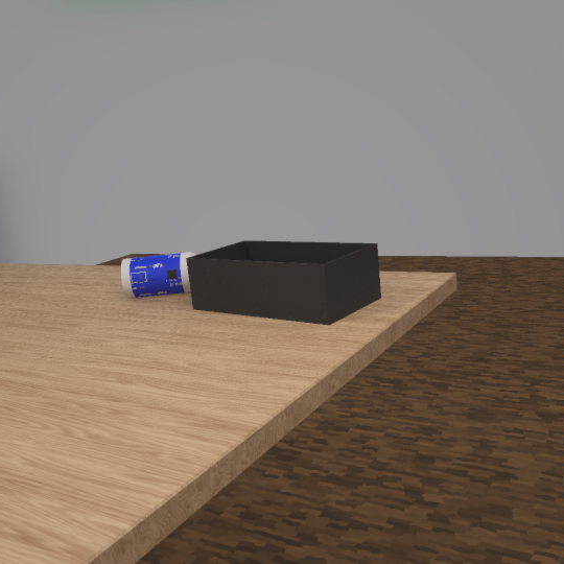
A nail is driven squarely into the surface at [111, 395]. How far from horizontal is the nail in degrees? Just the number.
90
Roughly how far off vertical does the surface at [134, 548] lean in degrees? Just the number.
0
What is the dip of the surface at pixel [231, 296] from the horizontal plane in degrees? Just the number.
90
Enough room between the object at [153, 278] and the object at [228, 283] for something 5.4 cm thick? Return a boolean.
false
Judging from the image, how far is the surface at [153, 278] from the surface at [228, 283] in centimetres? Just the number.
20.1
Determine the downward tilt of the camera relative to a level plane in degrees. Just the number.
13
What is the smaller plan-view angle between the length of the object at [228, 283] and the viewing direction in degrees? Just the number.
52
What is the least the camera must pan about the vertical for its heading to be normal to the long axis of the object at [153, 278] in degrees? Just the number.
1
